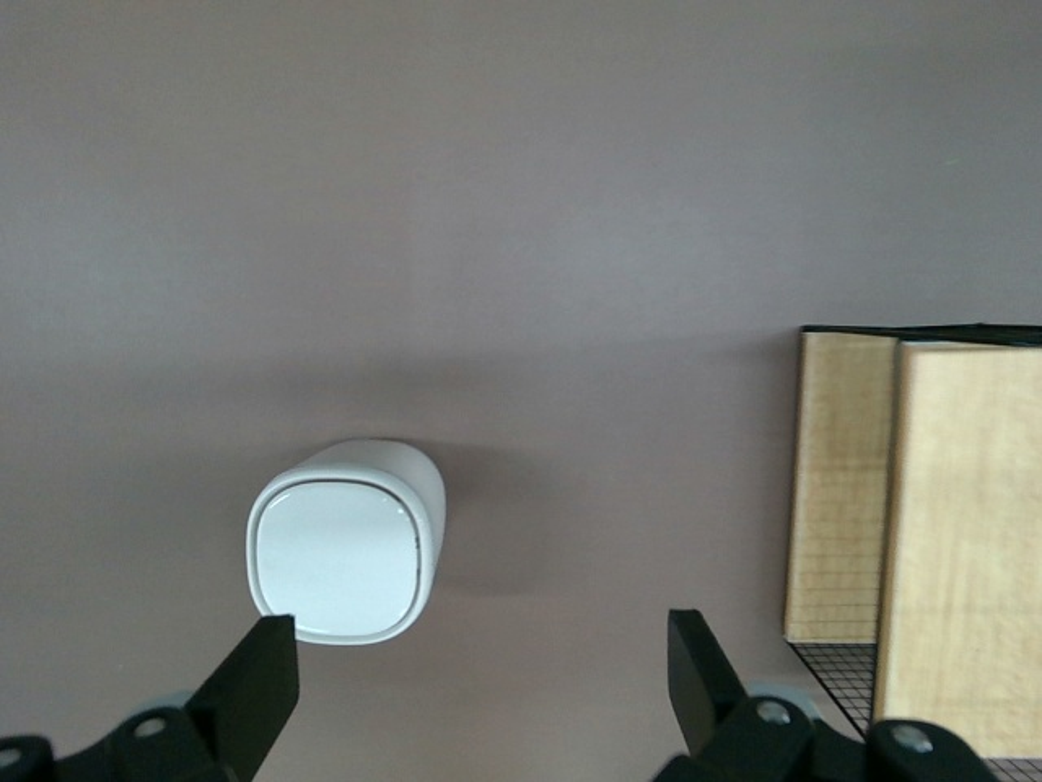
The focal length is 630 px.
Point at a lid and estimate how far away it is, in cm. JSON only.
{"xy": [334, 562], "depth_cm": 45.1}
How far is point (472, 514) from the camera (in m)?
0.590
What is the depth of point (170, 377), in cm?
57.1
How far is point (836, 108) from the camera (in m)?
0.539
